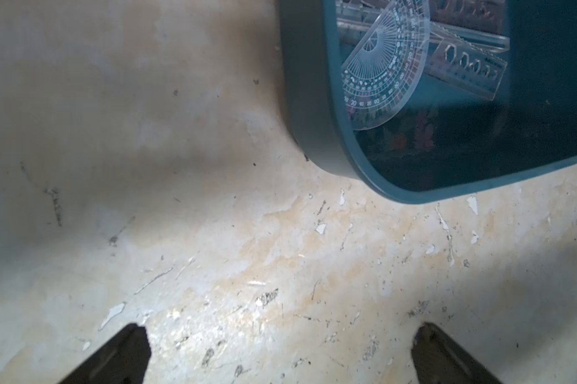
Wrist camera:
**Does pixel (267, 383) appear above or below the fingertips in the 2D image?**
below

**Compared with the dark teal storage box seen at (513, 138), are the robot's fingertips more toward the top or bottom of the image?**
bottom

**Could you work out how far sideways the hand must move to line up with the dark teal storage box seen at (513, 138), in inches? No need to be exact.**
right by 8 inches

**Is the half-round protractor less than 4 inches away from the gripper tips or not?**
no

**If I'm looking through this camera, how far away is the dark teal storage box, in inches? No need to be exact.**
10 inches

